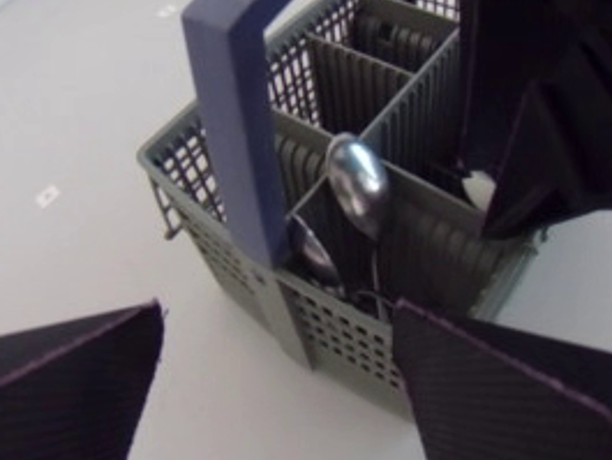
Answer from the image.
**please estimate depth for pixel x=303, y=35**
25.2 cm

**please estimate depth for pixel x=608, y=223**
29.3 cm

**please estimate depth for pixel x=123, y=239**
33.4 cm

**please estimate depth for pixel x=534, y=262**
28.8 cm

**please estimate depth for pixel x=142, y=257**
32.5 cm

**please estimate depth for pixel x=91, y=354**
7.4 cm

